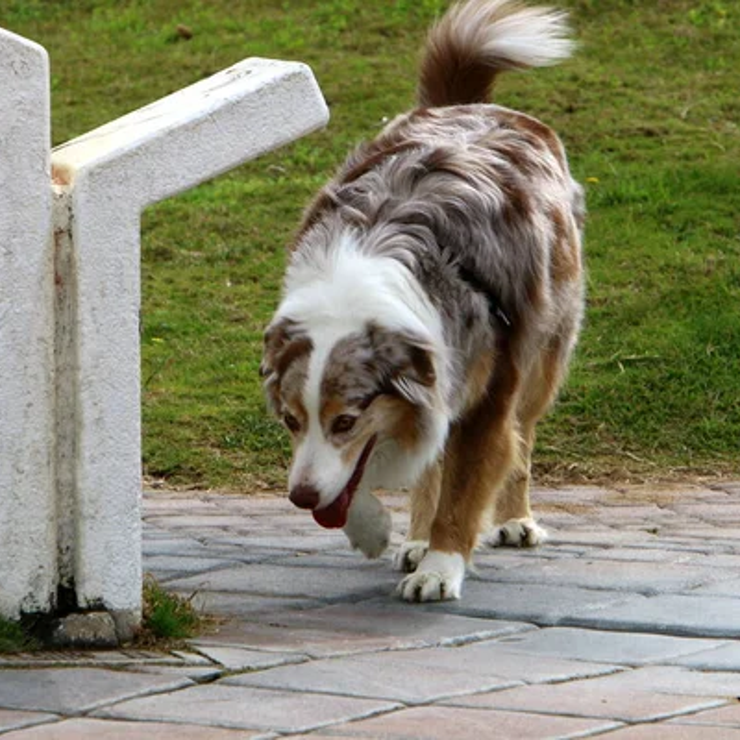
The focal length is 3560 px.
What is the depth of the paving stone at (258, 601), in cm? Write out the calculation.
Edge pixels: (182, 590), (317, 605)
Real span: about 36.2 cm
Span in pixels = sqrt((317 - 182)^2 + (605 - 590)^2) = 136 px
Depth = focal length * real span / span in pixels = 3560 * 36.2 / 136 = 947.6 cm
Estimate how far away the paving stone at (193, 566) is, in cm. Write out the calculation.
Edge pixels: (143, 562), (235, 562)
Real span: about 27.6 cm
Span in pixels = 235 - 143 = 92 px
Depth = focal length * real span / span in pixels = 3560 * 27.6 / 92 = 1068.0 cm
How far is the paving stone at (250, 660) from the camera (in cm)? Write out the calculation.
Edge pixels: (204, 657), (309, 658)
Real span: about 23.3 cm
Span in pixels = sqrt((309 - 204)^2 + (658 - 657)^2) = 105 px
Depth = focal length * real span / span in pixels = 3560 * 23.3 / 105 = 790.0 cm
